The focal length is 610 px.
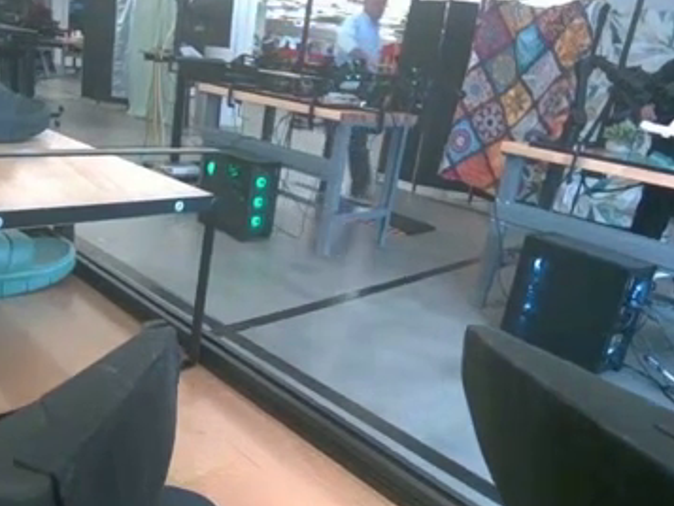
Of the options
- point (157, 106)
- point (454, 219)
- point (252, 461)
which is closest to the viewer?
point (252, 461)

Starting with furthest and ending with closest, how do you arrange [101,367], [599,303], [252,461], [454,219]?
[454,219], [599,303], [252,461], [101,367]

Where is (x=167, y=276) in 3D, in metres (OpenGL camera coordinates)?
(-0.798, -0.110, -2.776)

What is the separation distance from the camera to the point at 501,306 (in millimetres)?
3173

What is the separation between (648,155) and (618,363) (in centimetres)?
90.9

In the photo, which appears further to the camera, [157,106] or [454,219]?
[454,219]

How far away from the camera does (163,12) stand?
11.835 ft

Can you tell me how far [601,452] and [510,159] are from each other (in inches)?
123.53

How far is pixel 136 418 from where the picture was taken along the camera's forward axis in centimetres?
8.0

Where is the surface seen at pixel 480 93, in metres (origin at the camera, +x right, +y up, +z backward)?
(1.156, 1.313, -5.225)

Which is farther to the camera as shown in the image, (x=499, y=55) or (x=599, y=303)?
(x=499, y=55)

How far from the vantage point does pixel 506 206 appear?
2974 millimetres

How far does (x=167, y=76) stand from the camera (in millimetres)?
3708

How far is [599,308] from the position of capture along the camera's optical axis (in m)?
2.532

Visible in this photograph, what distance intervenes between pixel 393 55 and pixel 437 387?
101.04 inches

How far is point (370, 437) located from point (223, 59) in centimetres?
338.2

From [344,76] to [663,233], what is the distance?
1.793m

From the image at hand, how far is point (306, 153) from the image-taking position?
3.434 meters

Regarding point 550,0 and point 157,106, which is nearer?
point 157,106

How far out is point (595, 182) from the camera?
310.4 cm

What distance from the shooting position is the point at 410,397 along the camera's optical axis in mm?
2178

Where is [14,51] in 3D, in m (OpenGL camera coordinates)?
(-2.033, 1.274, -3.604)

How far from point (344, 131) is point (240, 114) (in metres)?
0.894
